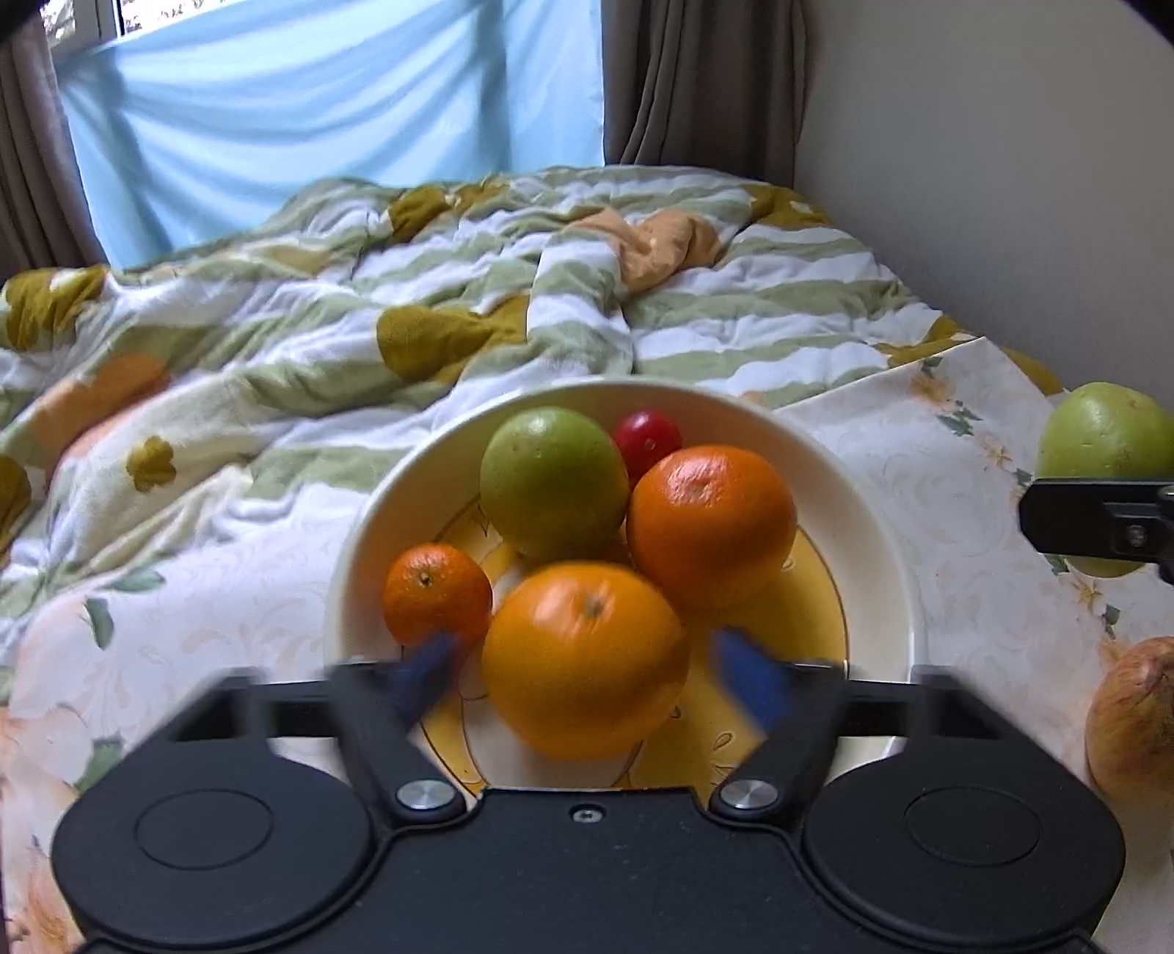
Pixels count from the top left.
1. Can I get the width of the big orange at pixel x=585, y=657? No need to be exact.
The span of the big orange at pixel x=585, y=657 from edge to edge is 2 in.
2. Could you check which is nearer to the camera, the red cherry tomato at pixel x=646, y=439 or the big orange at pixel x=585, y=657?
From the camera's viewpoint, the closer of the red cherry tomato at pixel x=646, y=439 and the big orange at pixel x=585, y=657 is the big orange.
